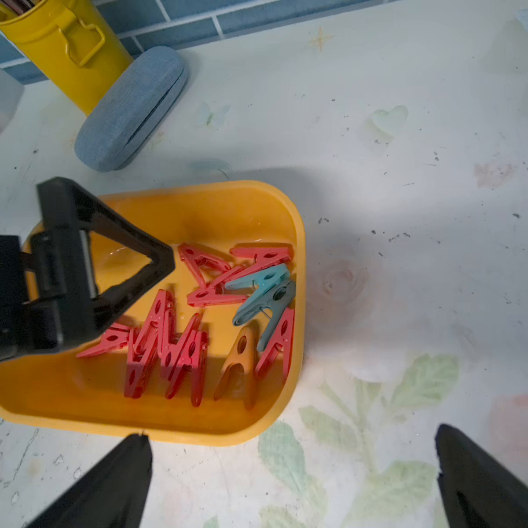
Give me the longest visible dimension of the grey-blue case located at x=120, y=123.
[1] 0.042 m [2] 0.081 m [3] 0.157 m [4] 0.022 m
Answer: 3
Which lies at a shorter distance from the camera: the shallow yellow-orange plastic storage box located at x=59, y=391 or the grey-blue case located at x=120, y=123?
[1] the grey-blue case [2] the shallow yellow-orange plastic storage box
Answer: 2
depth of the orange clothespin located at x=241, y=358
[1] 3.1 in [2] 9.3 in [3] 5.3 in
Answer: 2
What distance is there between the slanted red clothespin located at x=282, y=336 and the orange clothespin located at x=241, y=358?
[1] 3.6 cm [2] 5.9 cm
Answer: 1
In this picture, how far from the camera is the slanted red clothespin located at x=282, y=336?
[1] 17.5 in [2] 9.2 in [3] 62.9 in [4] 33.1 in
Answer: 2
